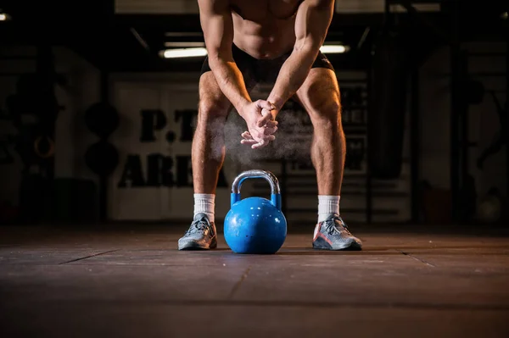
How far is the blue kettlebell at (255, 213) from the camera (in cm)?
273.6
